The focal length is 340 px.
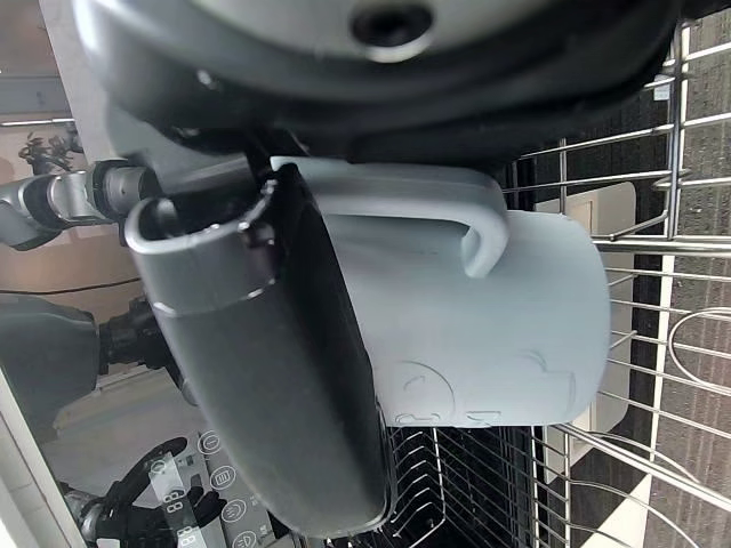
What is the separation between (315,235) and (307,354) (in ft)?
0.068

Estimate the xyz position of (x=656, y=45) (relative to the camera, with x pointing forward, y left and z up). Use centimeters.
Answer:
(4.7, -4.1, 3.3)

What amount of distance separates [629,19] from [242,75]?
4.9cm

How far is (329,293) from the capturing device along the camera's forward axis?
6.2 cm

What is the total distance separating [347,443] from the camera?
6.8 cm

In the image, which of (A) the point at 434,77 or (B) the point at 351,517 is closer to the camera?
(A) the point at 434,77

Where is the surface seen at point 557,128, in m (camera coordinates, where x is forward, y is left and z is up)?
(0.056, -0.031, 0.025)

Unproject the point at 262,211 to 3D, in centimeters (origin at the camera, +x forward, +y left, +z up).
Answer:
(5.0, 1.5, 1.1)

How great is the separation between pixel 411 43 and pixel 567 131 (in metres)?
0.032

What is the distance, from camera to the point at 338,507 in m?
0.074

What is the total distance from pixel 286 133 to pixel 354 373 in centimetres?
4.5

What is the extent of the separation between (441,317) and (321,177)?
0.055 m

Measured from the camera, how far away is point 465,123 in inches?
2.07

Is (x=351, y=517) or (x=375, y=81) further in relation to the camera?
(x=351, y=517)

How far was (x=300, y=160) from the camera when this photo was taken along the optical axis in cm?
6.8

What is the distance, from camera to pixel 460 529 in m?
0.578

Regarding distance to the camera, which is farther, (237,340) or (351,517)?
(351,517)

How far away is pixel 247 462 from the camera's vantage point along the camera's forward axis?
0.216 ft

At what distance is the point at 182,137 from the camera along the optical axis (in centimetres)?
5.2

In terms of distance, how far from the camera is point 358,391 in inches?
2.75
